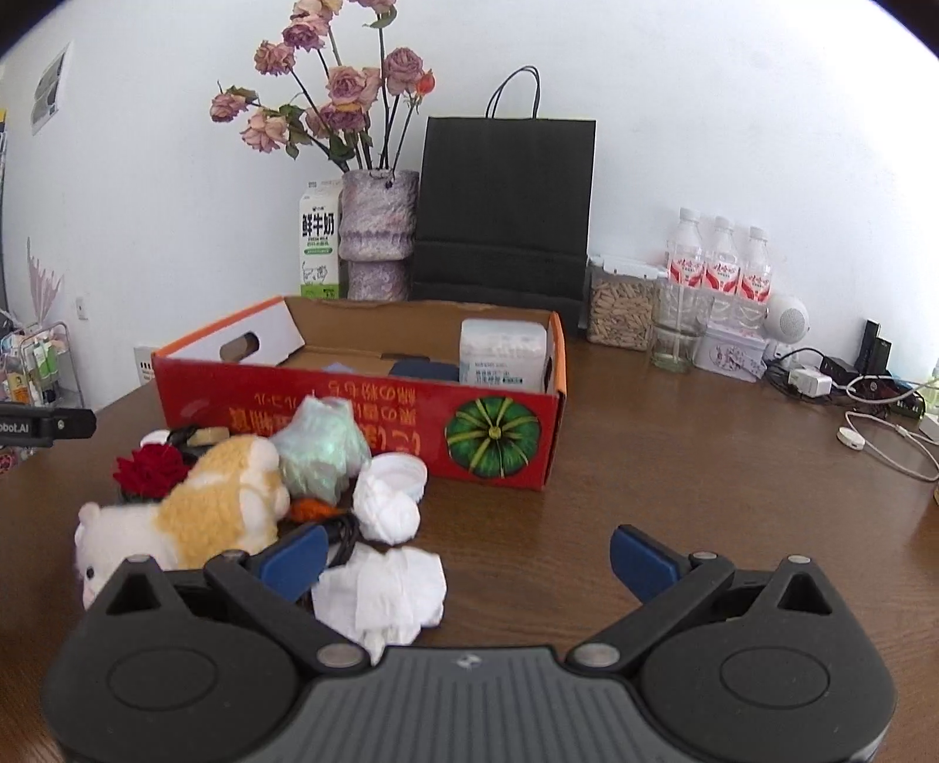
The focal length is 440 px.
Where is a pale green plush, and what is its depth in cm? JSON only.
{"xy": [320, 449], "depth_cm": 22.8}
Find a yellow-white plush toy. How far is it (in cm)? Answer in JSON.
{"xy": [206, 511], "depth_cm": 16.0}
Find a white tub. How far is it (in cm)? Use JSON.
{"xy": [732, 353], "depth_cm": 52.8}
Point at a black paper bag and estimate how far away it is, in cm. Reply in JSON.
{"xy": [505, 206], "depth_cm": 55.8}
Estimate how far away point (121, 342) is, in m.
1.050
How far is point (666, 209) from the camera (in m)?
0.585
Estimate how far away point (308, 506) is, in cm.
23.4
